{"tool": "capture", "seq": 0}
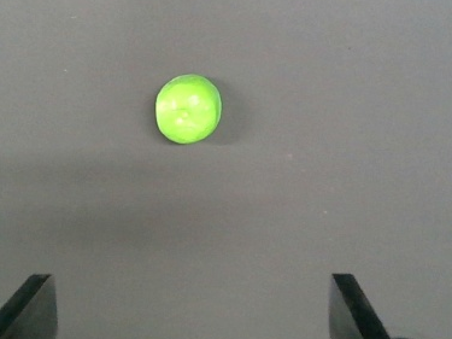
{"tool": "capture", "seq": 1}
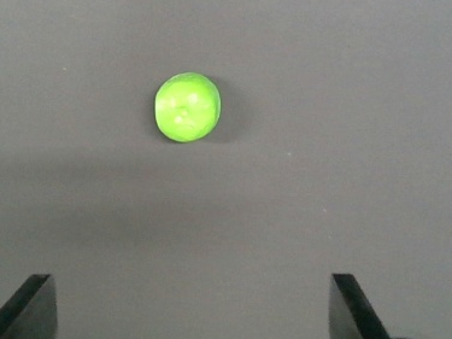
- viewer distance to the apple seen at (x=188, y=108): 49.3 cm.
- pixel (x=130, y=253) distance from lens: 62.2 cm.
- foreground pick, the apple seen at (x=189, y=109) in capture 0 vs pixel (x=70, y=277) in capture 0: The apple seen at (x=189, y=109) in capture 0.
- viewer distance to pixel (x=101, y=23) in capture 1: 53.3 cm.
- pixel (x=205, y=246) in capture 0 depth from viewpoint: 61.8 cm.
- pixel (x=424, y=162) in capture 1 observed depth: 57.9 cm.
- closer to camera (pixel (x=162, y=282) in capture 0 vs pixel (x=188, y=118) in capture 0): Pixel (x=188, y=118) in capture 0.
